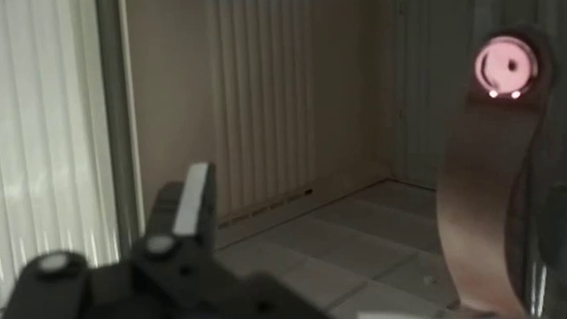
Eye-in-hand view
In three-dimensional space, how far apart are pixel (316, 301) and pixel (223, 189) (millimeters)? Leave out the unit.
105
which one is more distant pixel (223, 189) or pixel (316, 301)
pixel (223, 189)
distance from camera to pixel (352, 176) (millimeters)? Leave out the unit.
502
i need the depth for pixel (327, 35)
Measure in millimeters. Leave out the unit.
449
